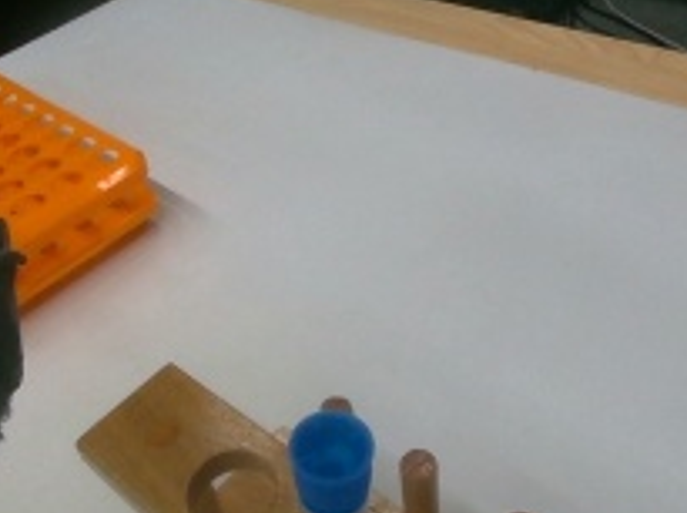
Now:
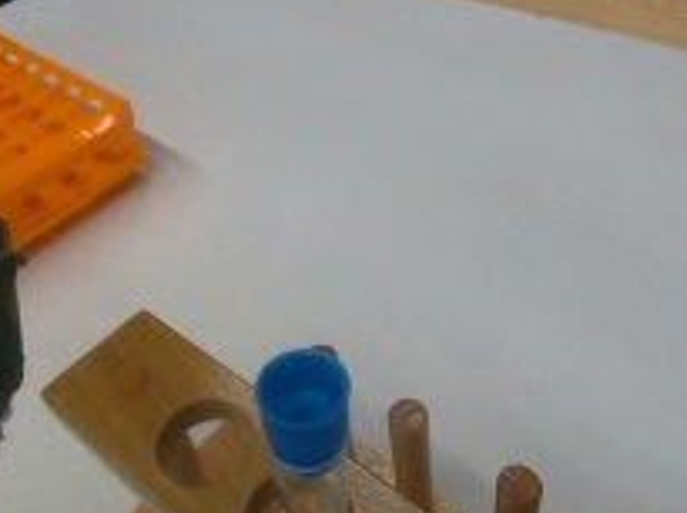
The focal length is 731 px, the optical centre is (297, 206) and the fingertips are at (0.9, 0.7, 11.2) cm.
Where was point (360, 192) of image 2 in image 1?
[366, 243]
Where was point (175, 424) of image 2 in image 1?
[204, 473]
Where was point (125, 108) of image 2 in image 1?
[139, 158]
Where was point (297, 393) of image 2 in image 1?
[325, 451]
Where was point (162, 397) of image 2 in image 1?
[191, 447]
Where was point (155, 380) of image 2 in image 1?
[184, 431]
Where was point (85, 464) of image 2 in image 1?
[105, 507]
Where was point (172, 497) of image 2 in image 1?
out of view
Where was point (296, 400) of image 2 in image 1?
[324, 457]
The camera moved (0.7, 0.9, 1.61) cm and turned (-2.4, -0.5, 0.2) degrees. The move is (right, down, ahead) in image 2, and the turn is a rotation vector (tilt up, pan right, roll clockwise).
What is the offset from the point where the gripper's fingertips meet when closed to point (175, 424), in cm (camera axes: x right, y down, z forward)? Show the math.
In image 1: (204, 473)
Lens distortion: small
Corrected for the turn = (204, 473) rotated by (2.4, 0.5, -0.2) degrees = (213, 439)
Shift in x = 213 - 175 = 38 px
Pixels from centre = 213 - 297 = -84 px
Depth = (focal length * move right - pixels from centre * move ahead) / shift = (731 * 0.7 - (-84) * 1.61) / 38 = (511.7 - (-135.24)) / 38 = 646.94 / 38 = 17.0 cm
Right of the camera = (x - centre x) * depth / focal length = (175 - 297) * 17.0 / 731 = -2.8 cm
Down from the camera = (y - centre y) * depth / focal length = (424 - 206) * 17.0 / 731 = 5.1 cm
From the fingertips = (right, down, depth) - fingertips = (-2.8, 5.1, 17.0) - (0.9, 0.7, 11.2) = (-3.7, 4.4, 5.8) cm
Between the fingers? no
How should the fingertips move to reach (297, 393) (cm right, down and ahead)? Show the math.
In image 1: (325, 451)
Lens distortion: small
Corrected for the turn = (325, 451) rotated by (2.4, 0.5, -0.2) degrees = (332, 417)
Shift in x = 332 - 297 = 35 px
Pixels from centre = 332 - 297 = 35 px
Depth = (focal length * move right - pixels from centre * move ahead) / shift = (731 * 0.7 - 35 * 1.61) / 35 = (511.7 - 56.35) / 35 = 455.35 / 35 = 13.0 cm
Right of the camera = (x - centre x) * depth / focal length = (297 - 297) * 13.0 / 731 = 0.0 cm
Down from the camera = (y - centre y) * depth / focal length = (393 - 206) * 13.0 / 731 = 3.3 cm
From the fingertips = (right, down, depth) - fingertips = (0.0, 3.3, 13.0) - (0.9, 0.7, 11.2) = (-0.9, 2.6, 1.8) cm
Between the fingers? no
